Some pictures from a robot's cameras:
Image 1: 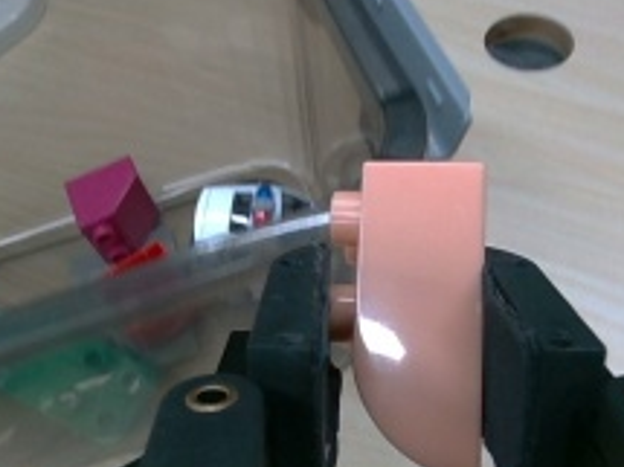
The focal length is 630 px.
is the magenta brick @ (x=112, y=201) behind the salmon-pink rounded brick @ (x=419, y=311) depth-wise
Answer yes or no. yes
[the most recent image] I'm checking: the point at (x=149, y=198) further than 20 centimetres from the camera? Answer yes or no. yes
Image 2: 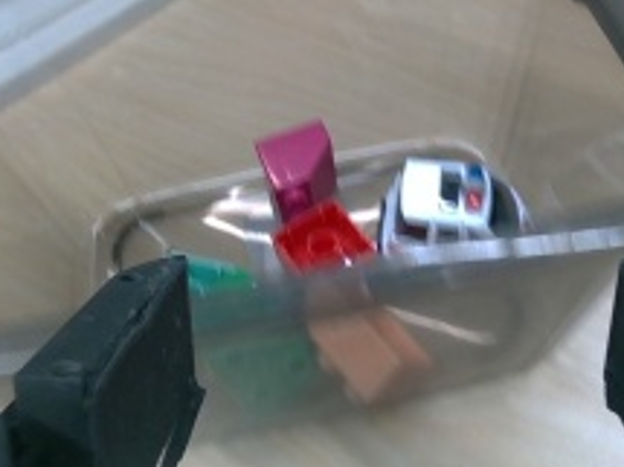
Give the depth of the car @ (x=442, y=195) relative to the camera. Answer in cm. 24.4
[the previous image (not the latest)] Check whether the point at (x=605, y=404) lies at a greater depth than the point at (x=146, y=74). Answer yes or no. no
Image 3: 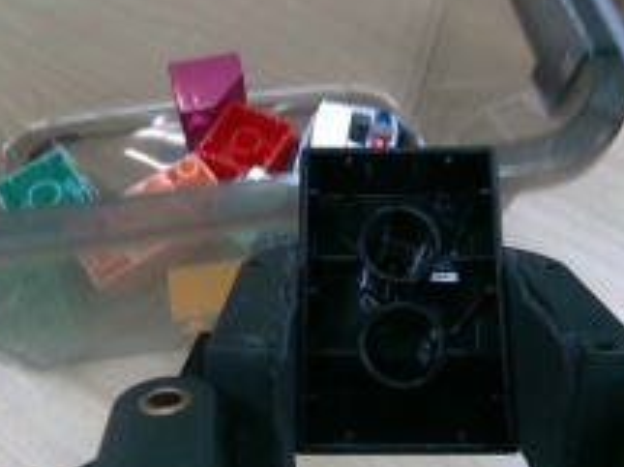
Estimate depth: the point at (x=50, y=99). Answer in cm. 32.2
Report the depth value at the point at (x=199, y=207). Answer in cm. 14.1
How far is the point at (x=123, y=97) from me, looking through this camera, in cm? 32.3
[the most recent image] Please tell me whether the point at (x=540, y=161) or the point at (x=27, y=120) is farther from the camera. point at (x=27, y=120)
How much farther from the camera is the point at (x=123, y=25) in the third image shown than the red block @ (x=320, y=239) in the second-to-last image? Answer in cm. 8.5
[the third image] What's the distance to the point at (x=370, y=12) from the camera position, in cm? 35.1
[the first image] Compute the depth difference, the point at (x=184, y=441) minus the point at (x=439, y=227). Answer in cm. -4.1
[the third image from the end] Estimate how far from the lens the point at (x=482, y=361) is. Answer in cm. 9.6
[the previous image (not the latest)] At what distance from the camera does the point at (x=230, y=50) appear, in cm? 26.5
